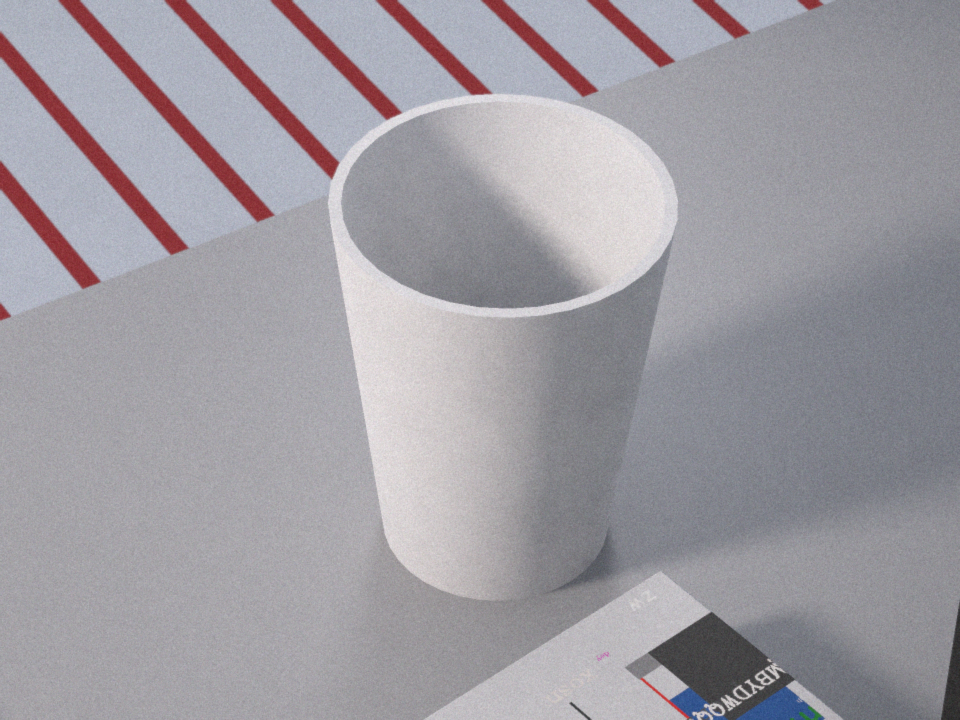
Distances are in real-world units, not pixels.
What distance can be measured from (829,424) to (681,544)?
0.060 m

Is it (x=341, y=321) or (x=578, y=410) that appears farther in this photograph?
(x=341, y=321)

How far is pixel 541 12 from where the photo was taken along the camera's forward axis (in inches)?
84.85

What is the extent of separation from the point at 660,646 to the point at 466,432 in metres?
0.067

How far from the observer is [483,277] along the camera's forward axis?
839 mm

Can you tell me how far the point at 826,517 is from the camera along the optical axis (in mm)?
854

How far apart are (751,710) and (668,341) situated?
16.0cm

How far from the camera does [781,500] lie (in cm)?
85.9

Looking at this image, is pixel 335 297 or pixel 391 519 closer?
pixel 391 519

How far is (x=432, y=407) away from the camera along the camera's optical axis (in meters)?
0.782

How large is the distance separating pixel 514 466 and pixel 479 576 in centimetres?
4.3

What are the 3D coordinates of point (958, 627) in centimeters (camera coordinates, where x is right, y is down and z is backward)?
(9.3, 5.2, -65.8)

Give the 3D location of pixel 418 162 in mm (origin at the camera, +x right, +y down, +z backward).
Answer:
(-15, -47, -813)

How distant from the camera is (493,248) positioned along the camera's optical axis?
835mm

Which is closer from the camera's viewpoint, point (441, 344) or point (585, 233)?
point (441, 344)

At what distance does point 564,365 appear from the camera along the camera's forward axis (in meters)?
0.769

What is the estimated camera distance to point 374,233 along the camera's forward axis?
0.811 metres
